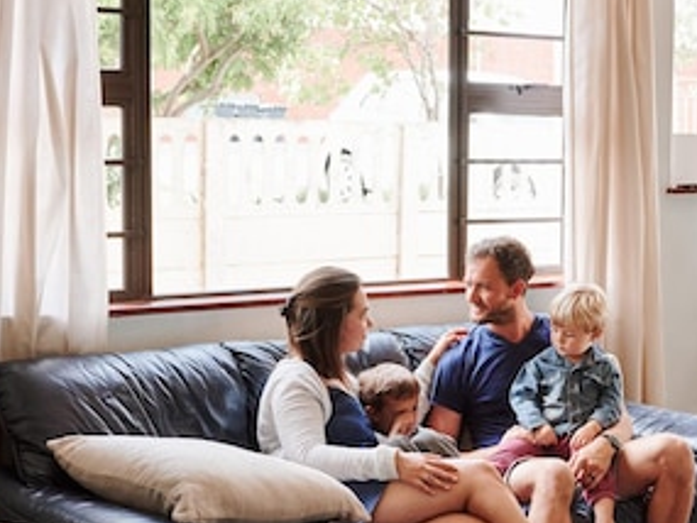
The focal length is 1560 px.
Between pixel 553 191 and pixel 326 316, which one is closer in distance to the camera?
pixel 326 316

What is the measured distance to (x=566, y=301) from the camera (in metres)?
4.44

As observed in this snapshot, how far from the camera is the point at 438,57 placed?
5676 mm

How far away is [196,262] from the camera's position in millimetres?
5390

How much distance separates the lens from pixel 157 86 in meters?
5.53

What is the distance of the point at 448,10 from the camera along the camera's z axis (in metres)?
5.47

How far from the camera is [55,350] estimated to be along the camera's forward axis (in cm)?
445

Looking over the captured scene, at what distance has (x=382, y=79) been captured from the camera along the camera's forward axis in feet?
20.0

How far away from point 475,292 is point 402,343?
0.36m

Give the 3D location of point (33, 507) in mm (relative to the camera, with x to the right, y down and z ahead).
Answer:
(-759, 594, 3839)

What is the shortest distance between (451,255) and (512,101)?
2.02 ft

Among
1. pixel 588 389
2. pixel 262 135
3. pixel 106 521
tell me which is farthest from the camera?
pixel 262 135

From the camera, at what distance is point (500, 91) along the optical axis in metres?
5.61

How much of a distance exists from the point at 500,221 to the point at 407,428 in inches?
57.5

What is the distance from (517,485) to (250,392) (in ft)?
2.71

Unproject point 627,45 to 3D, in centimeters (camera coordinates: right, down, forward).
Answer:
(101, -78, 559)

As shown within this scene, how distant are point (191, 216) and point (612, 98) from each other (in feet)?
5.11

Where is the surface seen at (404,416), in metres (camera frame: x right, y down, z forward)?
(0.16, 0.44, 4.43)

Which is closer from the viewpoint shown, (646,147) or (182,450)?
(182,450)

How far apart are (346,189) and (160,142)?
0.86 metres

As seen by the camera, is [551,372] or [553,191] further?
[553,191]

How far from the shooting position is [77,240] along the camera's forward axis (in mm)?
4448

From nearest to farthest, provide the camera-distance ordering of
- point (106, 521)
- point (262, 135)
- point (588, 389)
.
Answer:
1. point (106, 521)
2. point (588, 389)
3. point (262, 135)
